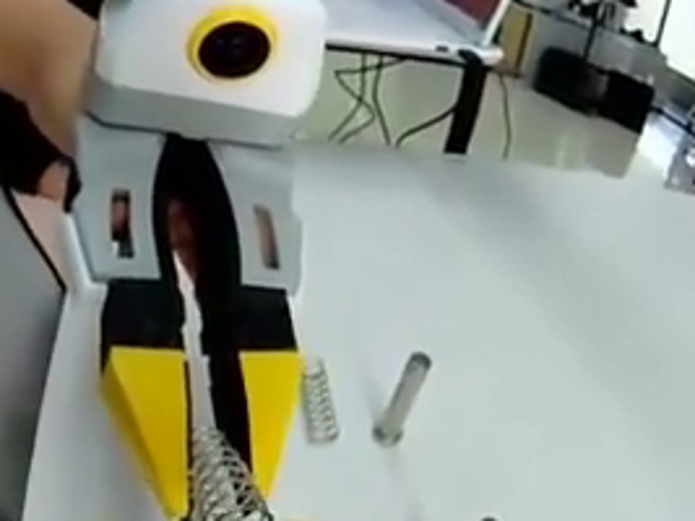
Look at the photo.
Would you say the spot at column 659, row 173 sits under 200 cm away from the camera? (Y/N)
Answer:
N.
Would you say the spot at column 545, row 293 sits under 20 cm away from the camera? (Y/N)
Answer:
N.
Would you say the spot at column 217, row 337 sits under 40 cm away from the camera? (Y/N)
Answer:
Y.
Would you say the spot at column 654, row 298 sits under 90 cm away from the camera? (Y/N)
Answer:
Y.
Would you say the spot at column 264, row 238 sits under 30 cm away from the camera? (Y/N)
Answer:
Y.
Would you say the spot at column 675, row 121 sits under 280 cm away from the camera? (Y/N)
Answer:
N.
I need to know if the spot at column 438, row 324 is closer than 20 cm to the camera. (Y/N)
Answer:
N.
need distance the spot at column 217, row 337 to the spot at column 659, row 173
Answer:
452.6 cm.
